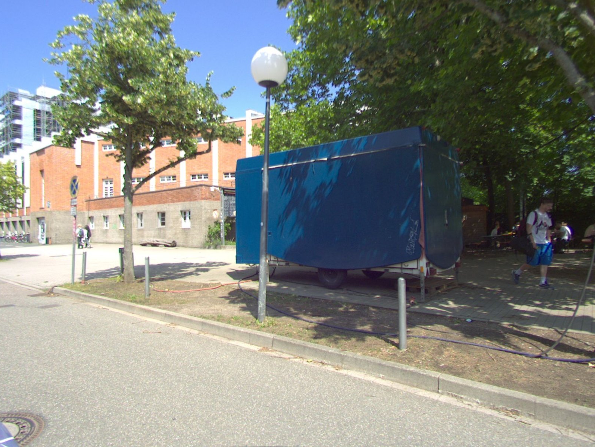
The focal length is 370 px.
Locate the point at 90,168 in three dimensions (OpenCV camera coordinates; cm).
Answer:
(-2050, -533, 3541)

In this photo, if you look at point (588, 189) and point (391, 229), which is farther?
point (588, 189)

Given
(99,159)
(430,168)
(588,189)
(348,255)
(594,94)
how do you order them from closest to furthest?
1. (594,94)
2. (430,168)
3. (348,255)
4. (588,189)
5. (99,159)

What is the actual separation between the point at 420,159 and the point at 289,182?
2848 mm

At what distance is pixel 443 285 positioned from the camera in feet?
25.0

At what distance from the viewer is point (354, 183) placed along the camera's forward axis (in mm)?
7283

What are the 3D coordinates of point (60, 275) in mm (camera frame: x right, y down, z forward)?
(-8598, 1831, 12879)

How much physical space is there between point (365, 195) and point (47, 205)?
3590cm

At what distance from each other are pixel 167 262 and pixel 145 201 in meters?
13.4

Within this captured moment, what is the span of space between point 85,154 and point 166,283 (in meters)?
31.6

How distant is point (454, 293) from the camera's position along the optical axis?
7.48 metres

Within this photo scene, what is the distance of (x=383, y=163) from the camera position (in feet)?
22.8

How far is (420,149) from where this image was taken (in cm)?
655

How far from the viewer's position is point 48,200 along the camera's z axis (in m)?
33.2

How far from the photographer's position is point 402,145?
22.1 feet

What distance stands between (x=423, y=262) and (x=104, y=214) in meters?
32.3

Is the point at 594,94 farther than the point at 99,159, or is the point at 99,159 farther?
the point at 99,159

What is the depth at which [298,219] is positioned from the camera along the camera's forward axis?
8061mm

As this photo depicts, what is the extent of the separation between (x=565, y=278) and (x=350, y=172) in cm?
607

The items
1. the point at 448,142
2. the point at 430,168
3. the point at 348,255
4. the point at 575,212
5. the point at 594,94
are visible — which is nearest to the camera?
the point at 594,94

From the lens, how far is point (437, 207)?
6787 mm

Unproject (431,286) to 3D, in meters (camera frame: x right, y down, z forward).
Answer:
(2.61, 1.20, 7.49)

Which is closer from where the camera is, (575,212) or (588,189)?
(588,189)
